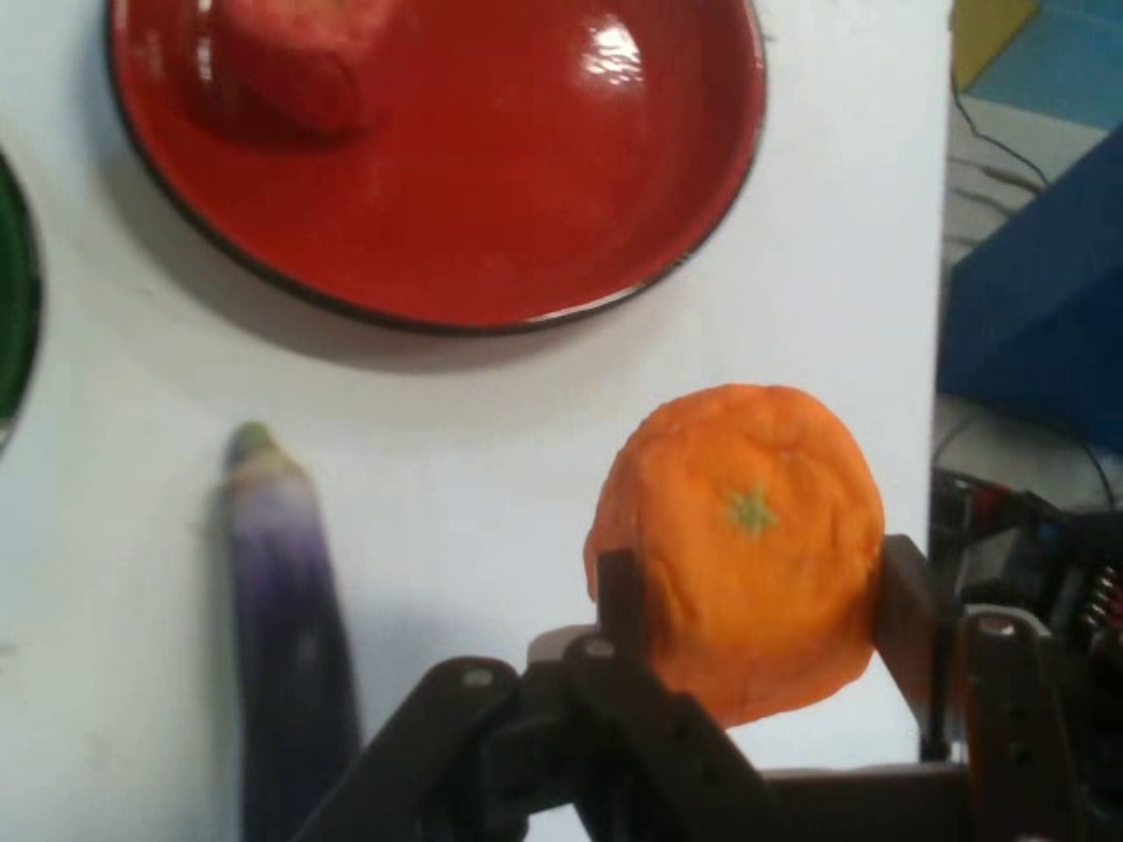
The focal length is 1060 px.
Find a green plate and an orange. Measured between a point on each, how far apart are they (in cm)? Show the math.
Green plate: pixel (18, 241), depth: about 33.2 cm
Orange: pixel (743, 499), depth: about 17.7 cm
Gap across the image: about 21.0 cm
Depth gap = 33.2 - 17.7 = 15.5 cm
Total distance = sqrt(gap across the image^2 + depth gap^2) = sqrt(21.0^2 + 15.5^2) = 26.1 cm
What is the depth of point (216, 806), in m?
0.325
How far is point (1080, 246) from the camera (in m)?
0.915
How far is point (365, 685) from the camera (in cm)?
34.5
